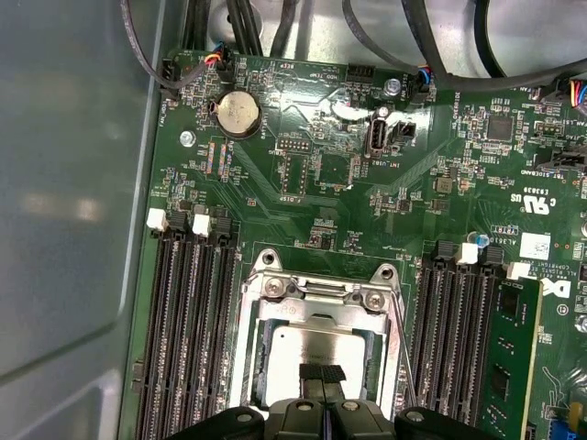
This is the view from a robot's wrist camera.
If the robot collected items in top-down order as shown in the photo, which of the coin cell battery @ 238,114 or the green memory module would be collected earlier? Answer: the coin cell battery
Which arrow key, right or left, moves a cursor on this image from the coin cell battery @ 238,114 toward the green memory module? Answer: right
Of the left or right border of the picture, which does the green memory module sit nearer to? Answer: right
